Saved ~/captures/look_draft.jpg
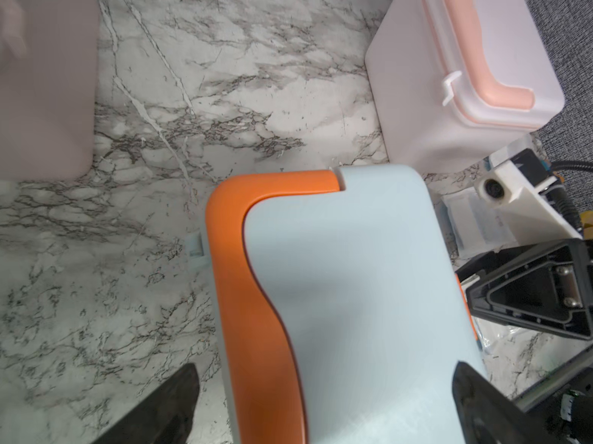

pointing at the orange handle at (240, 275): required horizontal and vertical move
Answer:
Left 0.04 m, up 0.01 m
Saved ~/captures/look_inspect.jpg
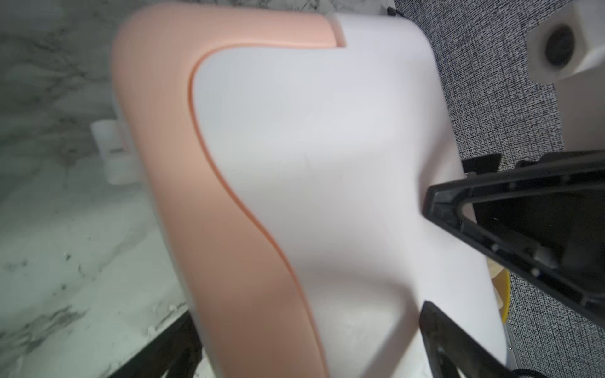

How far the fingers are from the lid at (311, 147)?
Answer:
0.07 m
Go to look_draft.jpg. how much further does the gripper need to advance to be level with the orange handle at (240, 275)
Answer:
0.04 m
